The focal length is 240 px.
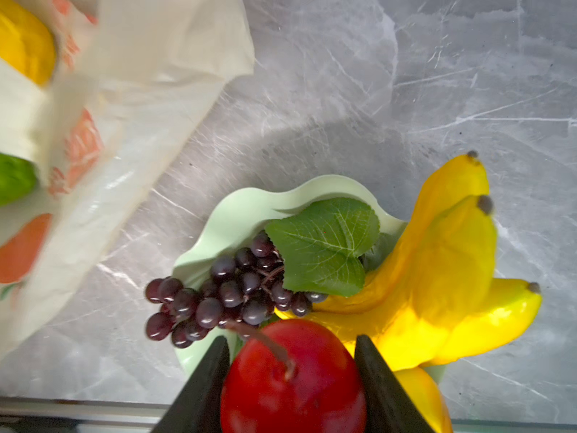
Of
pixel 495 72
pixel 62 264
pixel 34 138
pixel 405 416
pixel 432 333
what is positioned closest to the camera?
pixel 405 416

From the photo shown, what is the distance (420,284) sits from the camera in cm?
10.3

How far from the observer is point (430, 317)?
0.10m

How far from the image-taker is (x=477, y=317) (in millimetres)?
128

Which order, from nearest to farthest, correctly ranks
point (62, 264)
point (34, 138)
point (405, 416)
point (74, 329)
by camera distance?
point (405, 416) → point (62, 264) → point (34, 138) → point (74, 329)

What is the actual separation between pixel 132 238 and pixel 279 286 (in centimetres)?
17.7

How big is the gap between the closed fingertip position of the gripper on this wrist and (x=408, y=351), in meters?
0.07

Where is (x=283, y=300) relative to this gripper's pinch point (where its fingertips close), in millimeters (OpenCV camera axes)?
(-6, 11, 90)

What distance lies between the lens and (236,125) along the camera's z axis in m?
0.23

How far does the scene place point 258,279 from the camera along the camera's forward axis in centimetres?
19.0

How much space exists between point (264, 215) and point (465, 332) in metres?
0.14

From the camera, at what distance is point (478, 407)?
0.26 m

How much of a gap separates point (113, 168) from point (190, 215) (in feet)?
0.35

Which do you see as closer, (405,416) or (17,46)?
(405,416)

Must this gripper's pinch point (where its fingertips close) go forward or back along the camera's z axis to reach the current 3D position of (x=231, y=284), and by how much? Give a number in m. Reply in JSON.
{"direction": "forward", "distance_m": 0.083}

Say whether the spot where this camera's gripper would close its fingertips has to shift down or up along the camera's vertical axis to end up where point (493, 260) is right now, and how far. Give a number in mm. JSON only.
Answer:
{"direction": "up", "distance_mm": 34}

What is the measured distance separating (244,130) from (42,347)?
35.4cm

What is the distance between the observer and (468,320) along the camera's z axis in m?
0.13

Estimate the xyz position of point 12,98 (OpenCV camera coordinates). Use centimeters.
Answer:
(-26.5, -10.6, 24.1)

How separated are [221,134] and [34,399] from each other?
0.42m

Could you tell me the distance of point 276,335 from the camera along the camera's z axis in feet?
0.26

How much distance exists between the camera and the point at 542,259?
8.68 inches

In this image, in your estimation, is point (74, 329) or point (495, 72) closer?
point (495, 72)

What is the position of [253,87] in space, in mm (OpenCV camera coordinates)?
(-31, -108, 216)

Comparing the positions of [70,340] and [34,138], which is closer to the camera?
[34,138]

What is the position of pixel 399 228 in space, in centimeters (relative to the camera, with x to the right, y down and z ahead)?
(7.6, 0.7, 16.3)
